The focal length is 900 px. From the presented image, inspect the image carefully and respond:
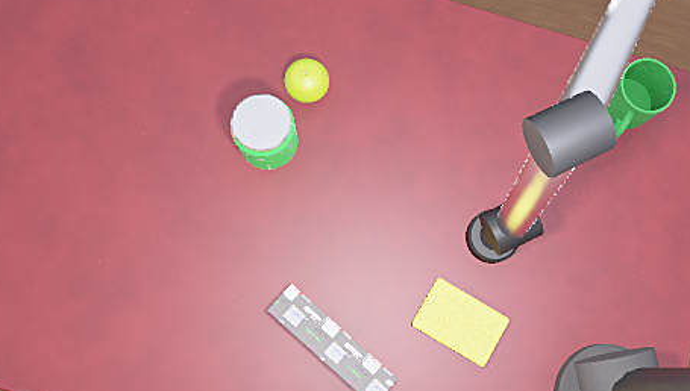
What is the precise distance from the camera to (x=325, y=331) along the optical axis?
118.7cm

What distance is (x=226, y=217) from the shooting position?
124.8 centimetres

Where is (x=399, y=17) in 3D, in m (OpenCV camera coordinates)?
(0.078, -0.257, 1.292)

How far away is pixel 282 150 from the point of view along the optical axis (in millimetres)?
1169

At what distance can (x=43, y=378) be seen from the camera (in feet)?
3.993

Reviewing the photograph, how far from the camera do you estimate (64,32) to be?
50.58 inches

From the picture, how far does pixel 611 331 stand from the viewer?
48.32 inches

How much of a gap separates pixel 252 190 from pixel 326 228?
11.3 cm

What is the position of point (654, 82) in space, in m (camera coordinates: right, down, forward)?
(0.440, -0.161, 1.239)

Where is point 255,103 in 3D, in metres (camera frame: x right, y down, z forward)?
(-0.111, -0.115, 1.148)

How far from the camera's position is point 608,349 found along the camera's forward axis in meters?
1.189

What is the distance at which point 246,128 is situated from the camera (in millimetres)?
1144

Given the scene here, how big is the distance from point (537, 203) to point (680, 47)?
5.084 feet

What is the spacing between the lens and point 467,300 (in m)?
1.206
